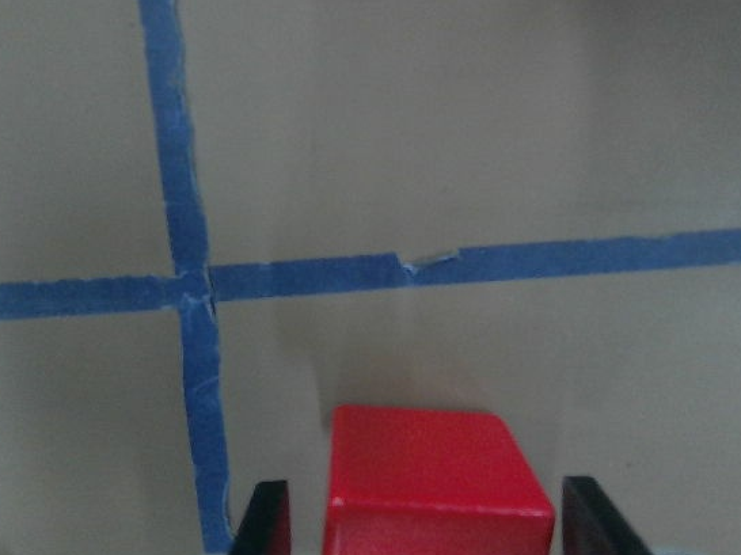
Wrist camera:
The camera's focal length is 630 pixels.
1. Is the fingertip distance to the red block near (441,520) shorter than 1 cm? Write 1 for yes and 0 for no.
0
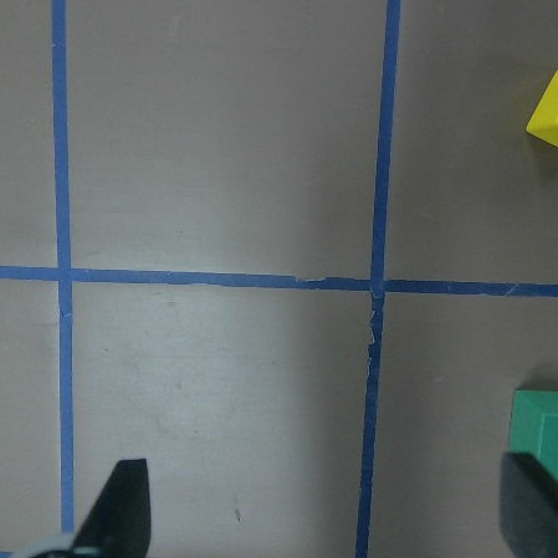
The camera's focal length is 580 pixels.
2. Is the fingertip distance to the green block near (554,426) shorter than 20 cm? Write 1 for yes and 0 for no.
0
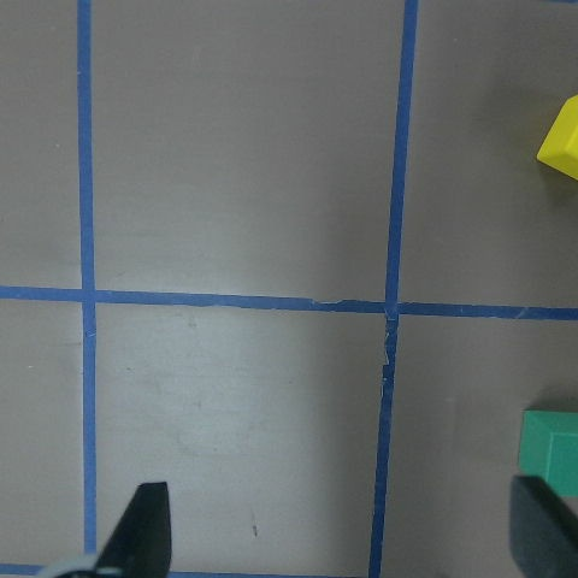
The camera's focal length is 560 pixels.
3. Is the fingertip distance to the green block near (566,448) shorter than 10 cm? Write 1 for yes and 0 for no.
0
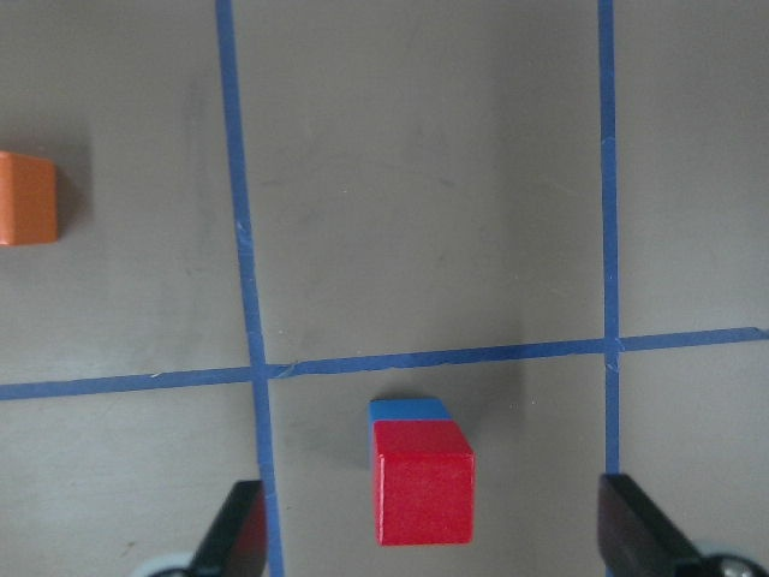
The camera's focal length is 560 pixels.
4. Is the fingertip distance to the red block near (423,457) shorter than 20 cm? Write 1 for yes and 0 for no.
1
